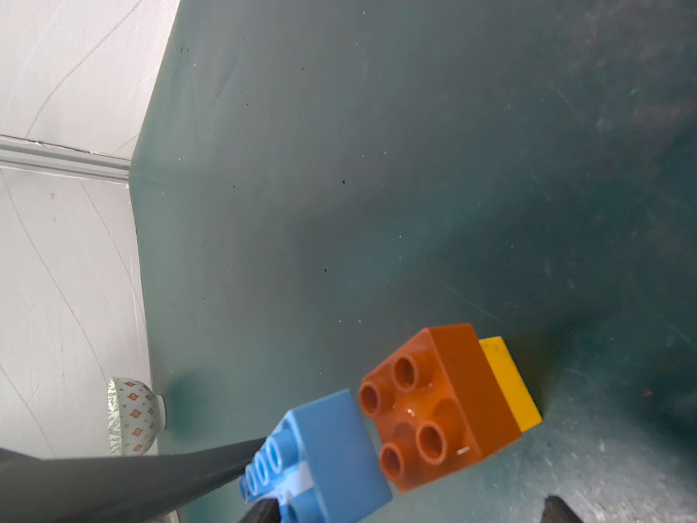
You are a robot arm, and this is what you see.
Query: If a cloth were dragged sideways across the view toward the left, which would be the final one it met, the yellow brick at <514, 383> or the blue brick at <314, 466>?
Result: The blue brick
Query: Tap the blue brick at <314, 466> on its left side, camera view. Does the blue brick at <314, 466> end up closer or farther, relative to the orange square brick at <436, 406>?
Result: Closer
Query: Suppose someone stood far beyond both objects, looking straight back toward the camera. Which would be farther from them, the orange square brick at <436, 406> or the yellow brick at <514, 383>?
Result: The orange square brick
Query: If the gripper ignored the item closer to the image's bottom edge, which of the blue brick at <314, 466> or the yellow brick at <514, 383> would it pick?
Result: The yellow brick
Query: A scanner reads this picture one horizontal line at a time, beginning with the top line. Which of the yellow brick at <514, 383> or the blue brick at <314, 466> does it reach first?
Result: The yellow brick
